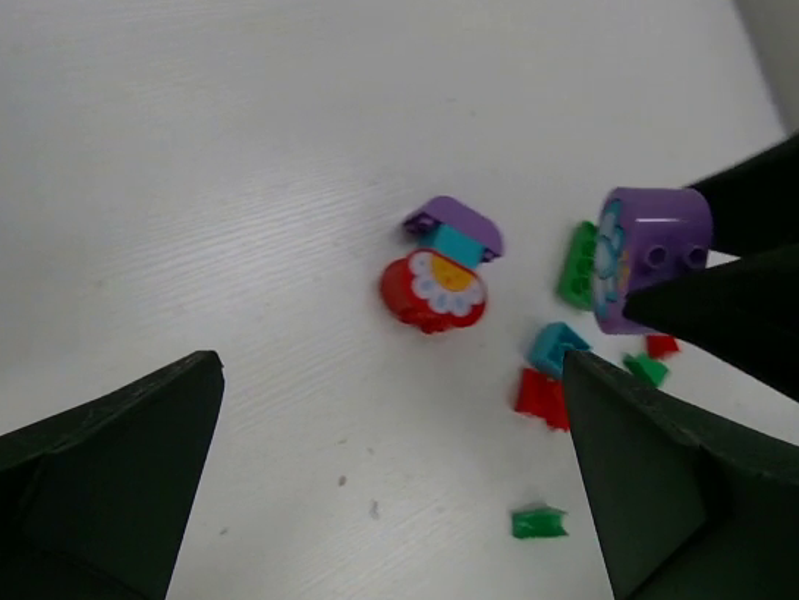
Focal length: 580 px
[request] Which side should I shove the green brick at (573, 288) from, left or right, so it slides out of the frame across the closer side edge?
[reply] Left.
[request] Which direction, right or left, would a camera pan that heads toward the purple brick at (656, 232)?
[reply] Right.
